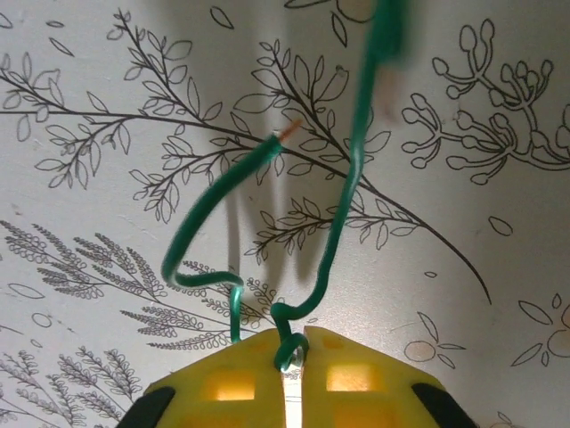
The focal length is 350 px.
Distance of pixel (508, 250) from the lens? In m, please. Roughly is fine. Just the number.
0.08
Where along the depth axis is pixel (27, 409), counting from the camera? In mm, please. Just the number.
131
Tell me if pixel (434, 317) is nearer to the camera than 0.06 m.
no
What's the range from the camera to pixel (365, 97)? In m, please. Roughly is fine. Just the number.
0.07
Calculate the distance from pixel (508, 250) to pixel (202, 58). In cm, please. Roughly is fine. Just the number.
8
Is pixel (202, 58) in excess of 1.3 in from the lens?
yes
